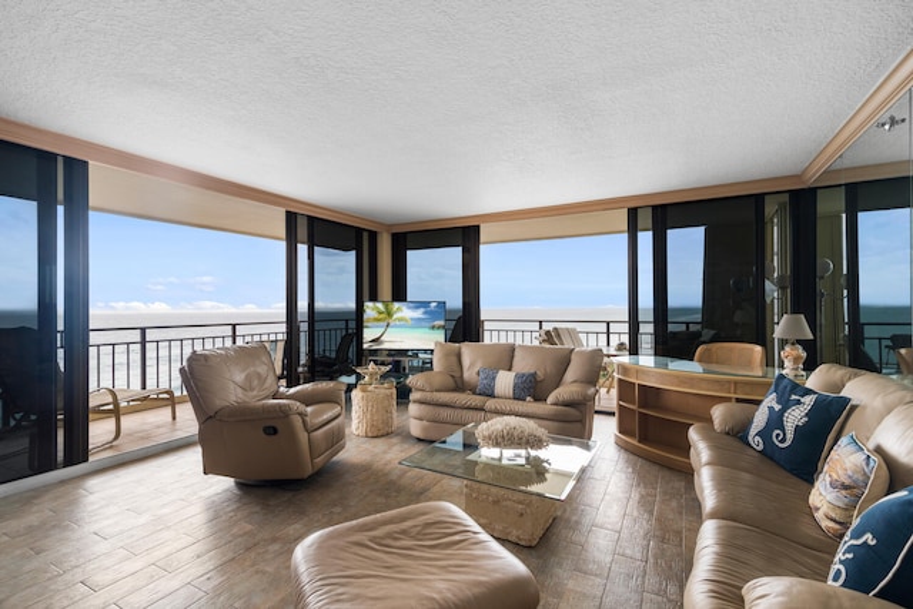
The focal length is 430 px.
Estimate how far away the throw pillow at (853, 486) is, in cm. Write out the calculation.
Edge pixels: (879, 455), (814, 520)
Actual size: about 32.9 cm
Apparent size = sqrt((879 - 814)^2 + (520 - 455)^2) = 92 px
Distance = focal length * actual size / apparent size = 430 * 32.9 / 92 = 153.8 cm
